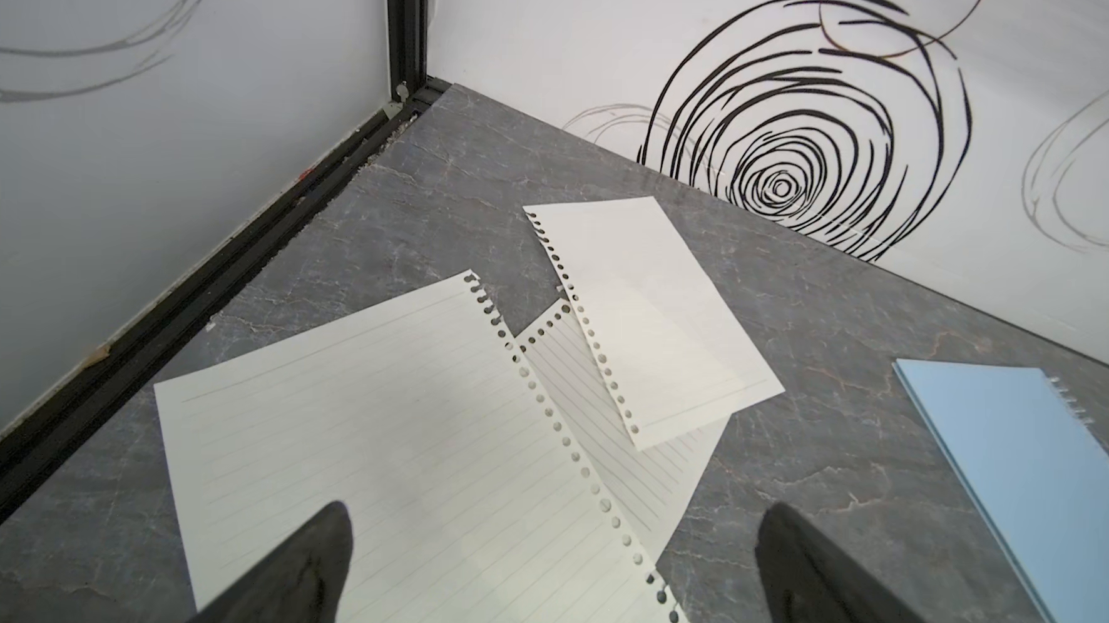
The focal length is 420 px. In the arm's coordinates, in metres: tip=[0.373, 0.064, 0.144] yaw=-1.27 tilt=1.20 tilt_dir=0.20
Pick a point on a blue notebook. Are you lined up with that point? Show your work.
Blue notebook: at (1019, 488)
Spot straight below the gripper: (479, 595)
Offset right in the picture ≈ 0.402 m
Offset up in the picture ≈ 0.073 m
Picture right, in the arm's axes = (cos(yaw), sin(yaw)) = (cos(-1.27), sin(-1.27)) = (0.296, -0.955)
Picture up, in the arm's axes = (-sin(yaw), cos(yaw)) = (0.955, 0.296)
Move = offset right × picture right + offset up × picture up = 0.402 × (0.296, -0.955) + 0.073 × (0.955, 0.296) = (0.189, -0.362) m
Goal = tip + move = (0.373, 0.064) + (0.189, -0.362) = (0.562, -0.298) m
Distance to move = √(0.189² + (-0.362)²) = 0.408 m
Lined up (within 0.02 m)? 0.408 ≥ 0.02, so no
